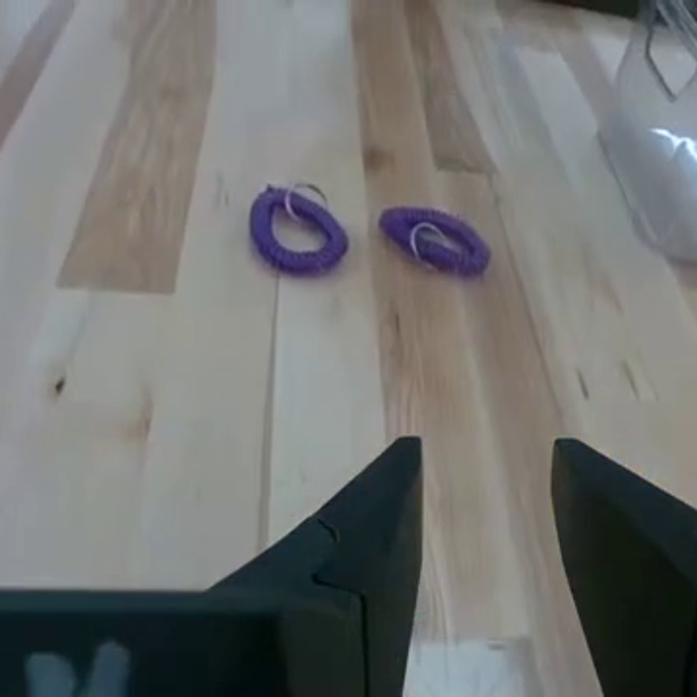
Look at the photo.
### So how long's the purple keychain at (401, 221)? Use a full sentence.
The longest side of the purple keychain at (401, 221) is approximately 0.059 m.

### I want to know how far the purple keychain at (401, 221) is from the camera. Use a full sentence.
The distance from the camera to the purple keychain at (401, 221) is 0.325 m.

